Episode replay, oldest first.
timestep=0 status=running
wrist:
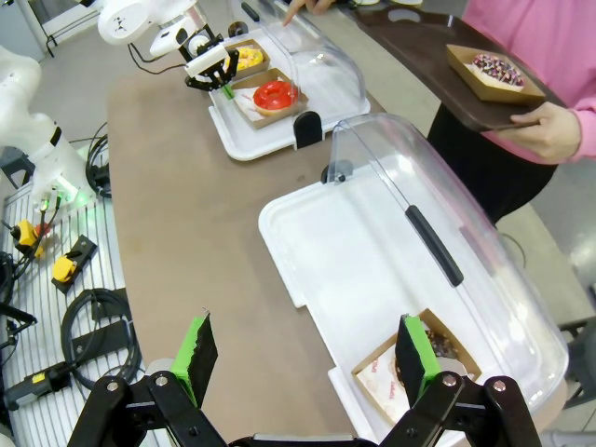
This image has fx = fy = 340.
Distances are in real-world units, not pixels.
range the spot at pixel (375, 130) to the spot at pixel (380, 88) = 1829 millimetres
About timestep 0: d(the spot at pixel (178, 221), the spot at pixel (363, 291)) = 339 millimetres
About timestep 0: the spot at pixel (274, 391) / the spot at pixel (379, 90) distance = 1994 millimetres
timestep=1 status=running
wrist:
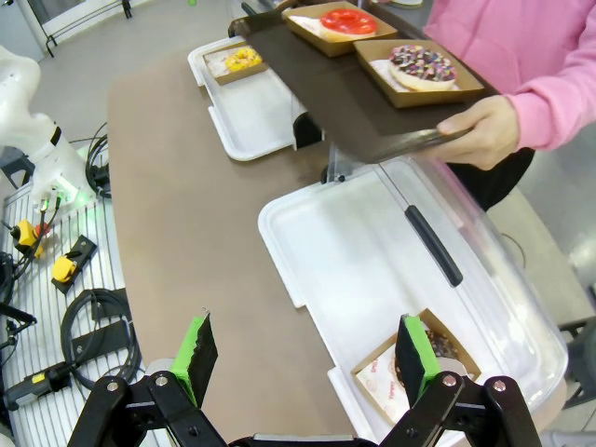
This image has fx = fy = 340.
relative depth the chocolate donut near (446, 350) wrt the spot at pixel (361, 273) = -94 millimetres
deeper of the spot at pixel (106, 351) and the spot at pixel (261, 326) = the spot at pixel (106, 351)
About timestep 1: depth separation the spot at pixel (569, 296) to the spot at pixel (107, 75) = 1015 millimetres
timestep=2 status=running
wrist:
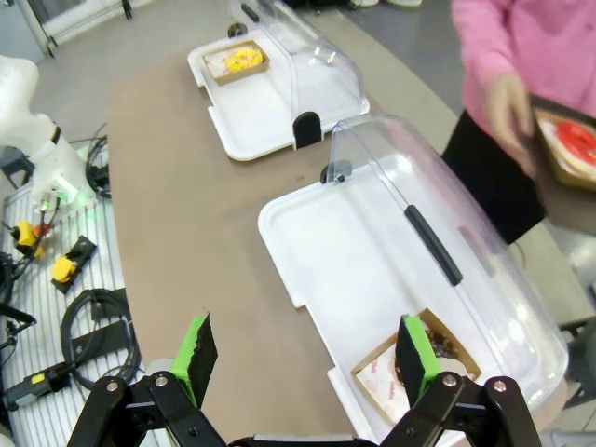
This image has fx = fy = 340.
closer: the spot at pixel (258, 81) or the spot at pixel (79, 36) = the spot at pixel (258, 81)
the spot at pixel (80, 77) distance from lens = 2404 millimetres
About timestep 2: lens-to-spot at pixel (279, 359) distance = 455 millimetres
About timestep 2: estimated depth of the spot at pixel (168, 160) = 643 millimetres
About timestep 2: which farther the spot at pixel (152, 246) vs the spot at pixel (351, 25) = the spot at pixel (351, 25)
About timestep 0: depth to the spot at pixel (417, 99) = 1939 millimetres
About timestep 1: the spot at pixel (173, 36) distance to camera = 2518 millimetres
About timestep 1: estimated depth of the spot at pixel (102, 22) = 3006 millimetres
